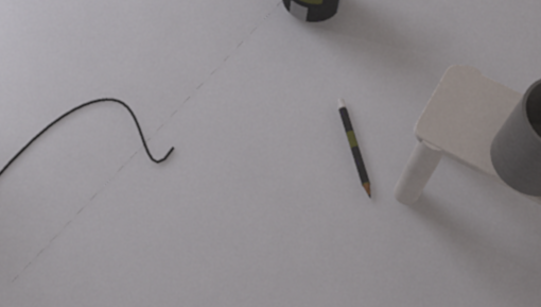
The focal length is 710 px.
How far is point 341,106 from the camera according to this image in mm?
770

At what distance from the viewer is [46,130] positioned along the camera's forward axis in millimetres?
745

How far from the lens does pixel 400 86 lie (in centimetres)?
79.7

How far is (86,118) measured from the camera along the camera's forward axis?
0.757 meters

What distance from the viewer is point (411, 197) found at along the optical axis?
71.3cm

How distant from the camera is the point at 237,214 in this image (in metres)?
0.716

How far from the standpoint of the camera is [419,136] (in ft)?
2.059
